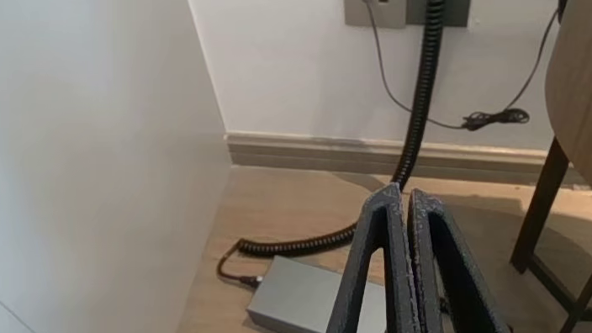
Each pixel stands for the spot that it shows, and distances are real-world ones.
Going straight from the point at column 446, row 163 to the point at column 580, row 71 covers 22.6 inches.
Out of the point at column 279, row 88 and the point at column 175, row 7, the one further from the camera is the point at column 279, row 88.
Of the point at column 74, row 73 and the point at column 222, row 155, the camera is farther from the point at column 222, row 155.
